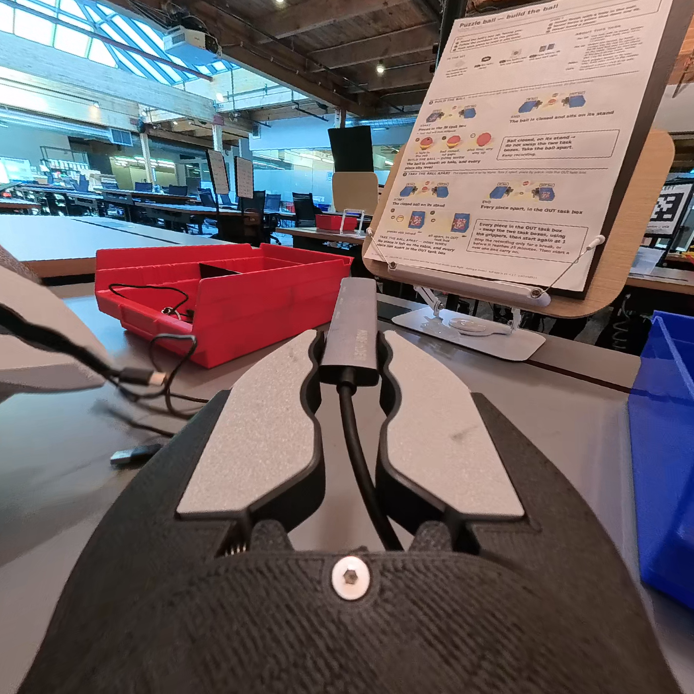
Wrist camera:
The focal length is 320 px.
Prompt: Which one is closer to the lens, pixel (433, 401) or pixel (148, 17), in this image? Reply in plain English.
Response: Of pixel (433, 401) and pixel (148, 17), the one in front from the camera's view is pixel (433, 401).

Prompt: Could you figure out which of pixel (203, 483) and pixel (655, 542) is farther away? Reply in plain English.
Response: Checking pixel (203, 483) against pixel (655, 542), the farther from the camera turns out to be pixel (655, 542).

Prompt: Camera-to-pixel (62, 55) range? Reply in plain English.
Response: Relative to the camera, pixel (62, 55) sits at a depth of 5042 millimetres.

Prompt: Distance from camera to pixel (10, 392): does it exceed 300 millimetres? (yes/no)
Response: no

